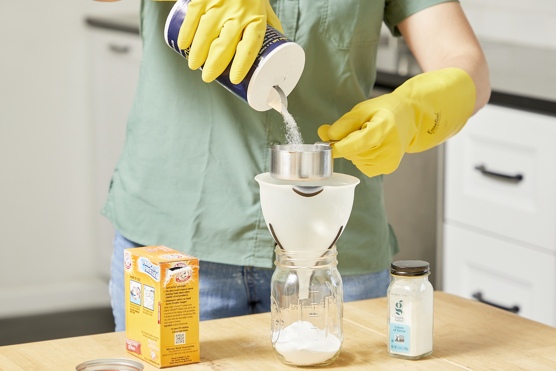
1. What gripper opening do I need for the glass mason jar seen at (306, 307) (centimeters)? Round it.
8 cm.
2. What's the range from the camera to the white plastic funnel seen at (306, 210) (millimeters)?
1032 mm.
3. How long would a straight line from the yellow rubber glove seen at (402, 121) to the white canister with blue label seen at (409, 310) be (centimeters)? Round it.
23 cm.
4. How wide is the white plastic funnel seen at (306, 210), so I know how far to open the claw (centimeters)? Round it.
9 cm.
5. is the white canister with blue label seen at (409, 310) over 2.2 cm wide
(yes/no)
Yes.
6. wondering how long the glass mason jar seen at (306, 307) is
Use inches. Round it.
5 in.
